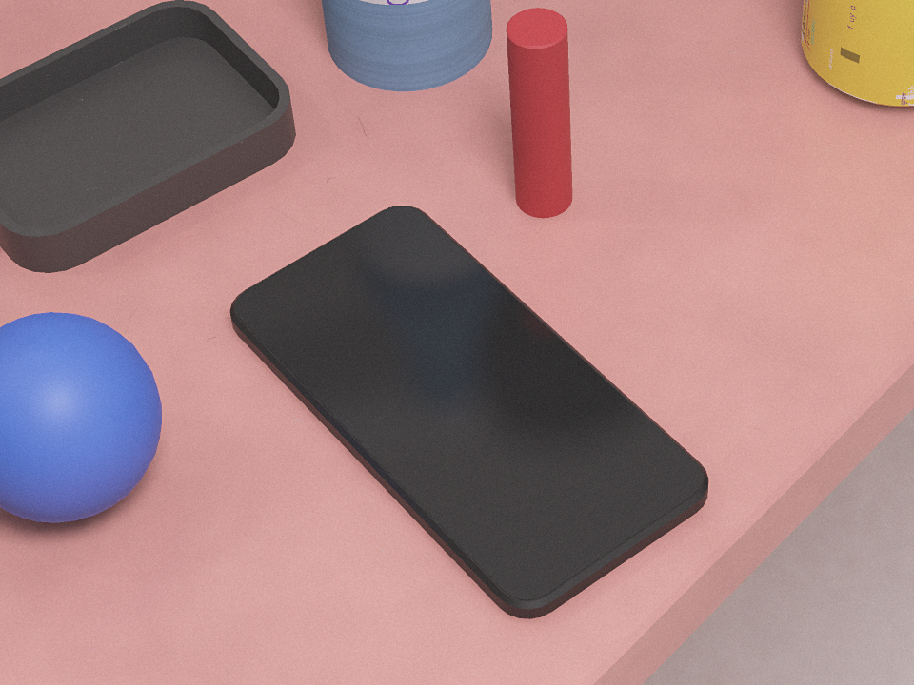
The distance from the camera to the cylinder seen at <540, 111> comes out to 27.8 inches.
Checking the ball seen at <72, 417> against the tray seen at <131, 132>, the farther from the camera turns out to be the tray.
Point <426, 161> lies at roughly 30.1 inches from the camera.
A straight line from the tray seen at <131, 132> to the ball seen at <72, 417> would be 6.9 inches long.
